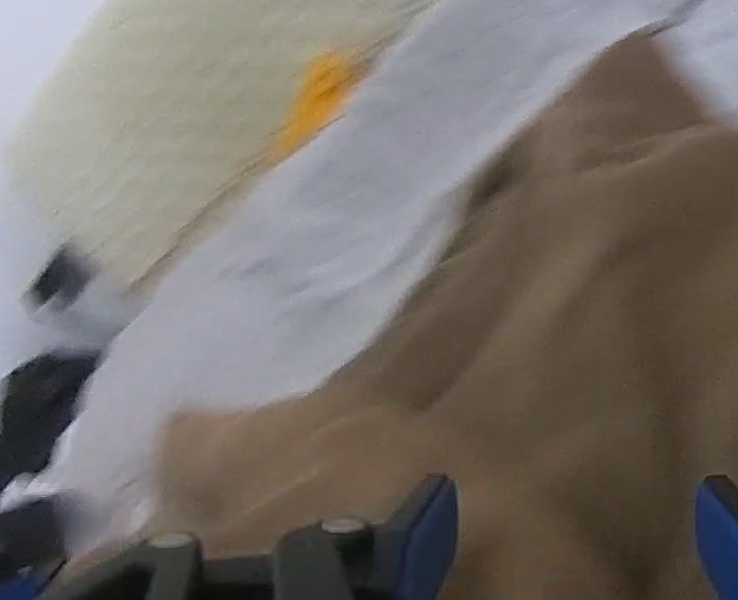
distance from camera to the spot at (365, 30)?
A: 68.8 centimetres
B: 109.8 centimetres
=> B: 109.8 centimetres
distance from camera to the spot at (102, 41)?
A: 118.4 centimetres
B: 40.7 centimetres
C: 69.4 centimetres
D: 23.8 centimetres
=> A: 118.4 centimetres
distance from camera to the spot at (65, 263)?
A: 278.1 centimetres
B: 152.0 centimetres
=> B: 152.0 centimetres
distance from camera to the spot at (96, 451)?
A: 59.7 centimetres
B: 102.3 centimetres
=> B: 102.3 centimetres
distance from camera to the spot at (628, 24)?
A: 66.4 centimetres
B: 33.5 centimetres
C: 8.6 centimetres
D: 16.9 centimetres
=> A: 66.4 centimetres
distance from camera to the spot at (162, 339)?
A: 70.7 centimetres
B: 102.3 centimetres
=> B: 102.3 centimetres
The spot at (253, 158) is how far from the camera?
A: 263.4 centimetres
B: 386.9 centimetres
C: 122.1 centimetres
D: 179.4 centimetres
=> C: 122.1 centimetres
